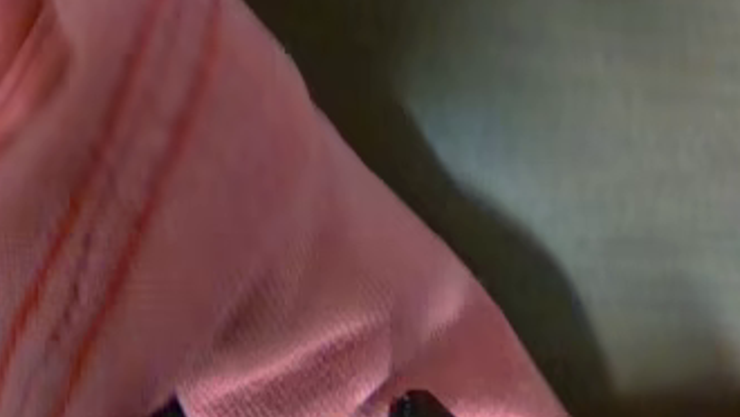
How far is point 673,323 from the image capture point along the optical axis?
13.8cm

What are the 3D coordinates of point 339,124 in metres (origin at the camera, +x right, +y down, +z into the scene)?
(-0.005, -0.013, 0.110)

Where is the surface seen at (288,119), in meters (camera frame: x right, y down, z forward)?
(-0.011, -0.012, 0.100)

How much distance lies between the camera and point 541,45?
0.110 m

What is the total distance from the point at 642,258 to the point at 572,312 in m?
0.015

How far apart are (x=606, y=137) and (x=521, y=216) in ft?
0.059

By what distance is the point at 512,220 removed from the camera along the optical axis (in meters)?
0.123

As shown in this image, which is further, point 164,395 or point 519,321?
point 519,321

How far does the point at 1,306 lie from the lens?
0.092 meters

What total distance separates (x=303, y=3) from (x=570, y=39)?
0.132 feet

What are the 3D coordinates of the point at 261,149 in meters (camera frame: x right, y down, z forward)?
(-0.015, -0.008, 0.098)

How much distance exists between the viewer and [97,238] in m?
0.091

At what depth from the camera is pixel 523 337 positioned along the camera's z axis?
0.438 ft

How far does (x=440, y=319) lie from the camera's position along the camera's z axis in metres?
0.114

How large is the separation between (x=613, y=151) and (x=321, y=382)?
59mm

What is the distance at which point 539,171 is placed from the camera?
11.9 cm

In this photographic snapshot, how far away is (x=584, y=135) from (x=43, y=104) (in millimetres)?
81

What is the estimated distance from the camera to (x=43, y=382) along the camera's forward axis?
0.091 m

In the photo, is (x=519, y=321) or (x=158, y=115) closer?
(x=158, y=115)
